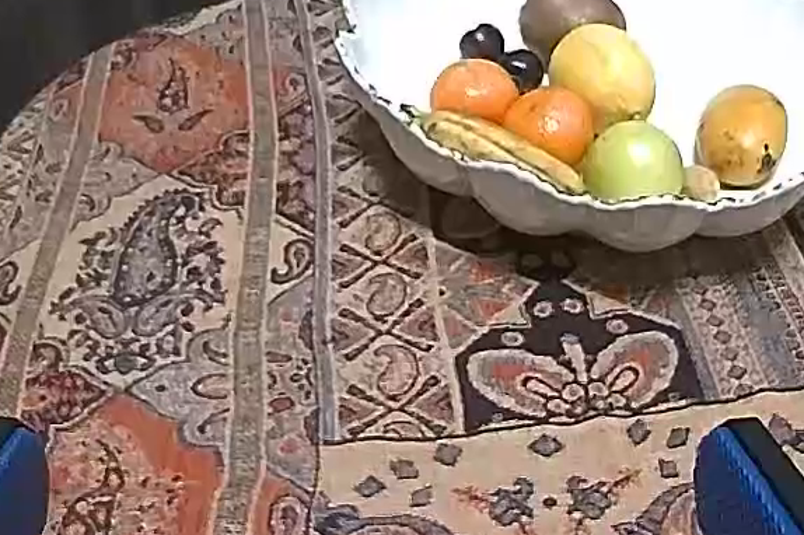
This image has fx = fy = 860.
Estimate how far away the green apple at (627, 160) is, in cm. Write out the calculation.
Physical span ≈ 4.7 cm
Edge pixels: (582, 165), (680, 155)
Span in the image = √((680 - 582)² + (165 - 155)²) = 99 px
Depth = focal length × physical span / span in the image = 860 × 4.7 / 99 = 40.8 cm
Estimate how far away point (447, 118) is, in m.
0.411
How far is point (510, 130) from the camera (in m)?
0.416
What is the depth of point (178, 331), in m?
0.369
